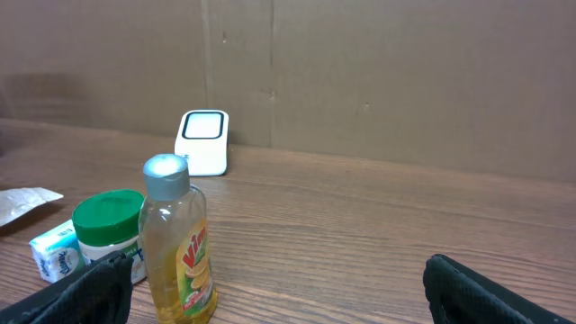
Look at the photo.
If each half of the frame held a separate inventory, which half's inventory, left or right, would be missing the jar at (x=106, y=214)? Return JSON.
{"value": "right"}
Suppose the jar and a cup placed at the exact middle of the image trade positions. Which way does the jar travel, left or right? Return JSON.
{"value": "right"}
